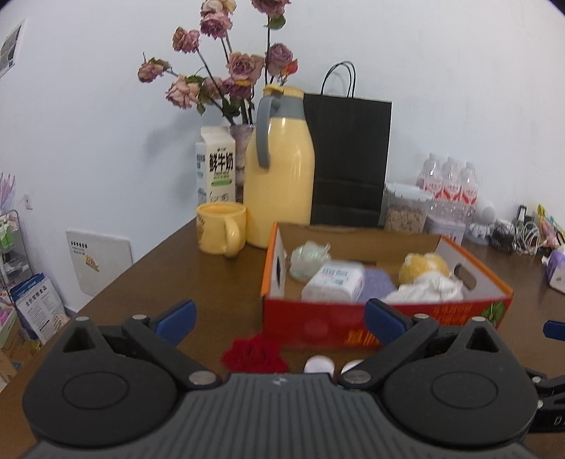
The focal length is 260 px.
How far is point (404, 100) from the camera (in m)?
0.59
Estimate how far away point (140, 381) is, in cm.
5.1
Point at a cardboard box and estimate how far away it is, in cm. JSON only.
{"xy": [293, 322], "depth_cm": 24.7}
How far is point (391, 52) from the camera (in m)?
0.55
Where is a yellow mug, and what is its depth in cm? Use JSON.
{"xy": [220, 222], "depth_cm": 44.9}
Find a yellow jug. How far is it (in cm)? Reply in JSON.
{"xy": [279, 156], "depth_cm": 45.2}
